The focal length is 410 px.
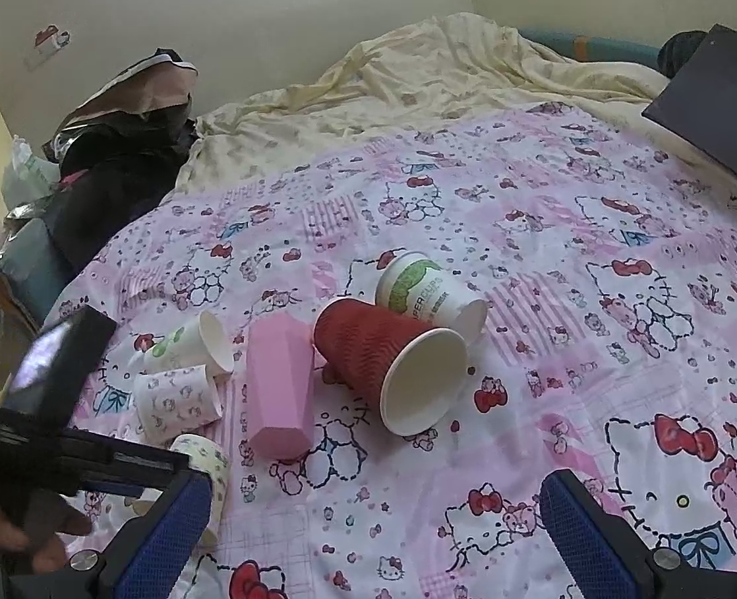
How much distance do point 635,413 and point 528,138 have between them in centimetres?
62.2

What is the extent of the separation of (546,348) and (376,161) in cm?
54.2

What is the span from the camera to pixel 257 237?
24.23 inches

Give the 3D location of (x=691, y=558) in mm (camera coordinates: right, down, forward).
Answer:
(200, 148, 149)

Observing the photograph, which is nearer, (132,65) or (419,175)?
(419,175)

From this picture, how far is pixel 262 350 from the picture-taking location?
13.33 inches

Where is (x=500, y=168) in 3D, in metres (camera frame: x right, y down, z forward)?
(0.211, -0.219, 0.617)

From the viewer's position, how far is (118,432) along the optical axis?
0.367 metres

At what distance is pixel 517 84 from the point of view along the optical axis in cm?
106.8

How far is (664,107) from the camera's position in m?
0.453

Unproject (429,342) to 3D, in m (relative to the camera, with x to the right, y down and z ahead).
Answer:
(0.042, 0.029, 0.279)

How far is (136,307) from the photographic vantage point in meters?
0.554

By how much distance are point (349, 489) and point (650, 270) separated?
370mm

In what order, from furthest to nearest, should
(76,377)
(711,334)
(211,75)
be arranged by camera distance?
(211,75), (711,334), (76,377)

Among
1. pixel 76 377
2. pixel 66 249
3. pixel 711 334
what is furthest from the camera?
pixel 66 249

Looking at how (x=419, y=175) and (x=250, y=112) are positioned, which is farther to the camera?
(x=250, y=112)

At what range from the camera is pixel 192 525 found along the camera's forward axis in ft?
0.301

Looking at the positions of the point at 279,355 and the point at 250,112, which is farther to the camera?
the point at 250,112

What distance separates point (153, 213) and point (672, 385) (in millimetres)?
873

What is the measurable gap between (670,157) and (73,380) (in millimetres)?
817

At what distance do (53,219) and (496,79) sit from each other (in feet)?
4.063

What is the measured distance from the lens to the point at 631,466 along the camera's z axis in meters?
0.215

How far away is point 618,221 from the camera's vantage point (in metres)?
0.442
